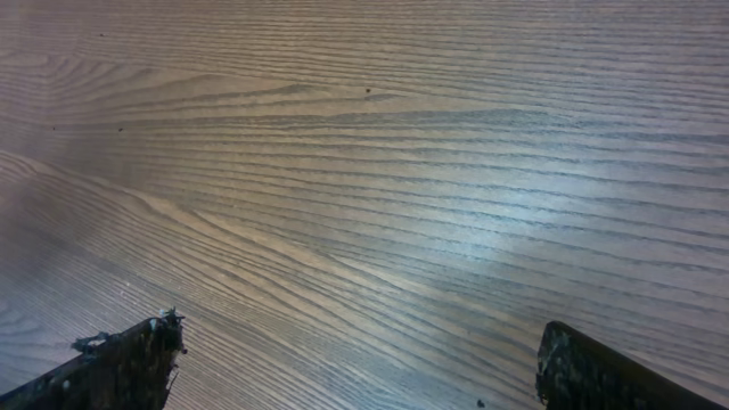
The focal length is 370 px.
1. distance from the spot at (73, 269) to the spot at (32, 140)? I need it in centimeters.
About 17.8 centimetres, straight-line.
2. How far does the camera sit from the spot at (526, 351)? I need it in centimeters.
Close to 20.8 centimetres.
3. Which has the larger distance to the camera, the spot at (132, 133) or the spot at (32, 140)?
Looks like the spot at (32, 140).
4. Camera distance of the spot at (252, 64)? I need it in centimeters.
Its depth is about 31.3 centimetres.
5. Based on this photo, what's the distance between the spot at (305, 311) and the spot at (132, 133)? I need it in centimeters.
approx 25.5 centimetres
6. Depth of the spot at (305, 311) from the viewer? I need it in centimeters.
I'd estimate 26.5 centimetres.
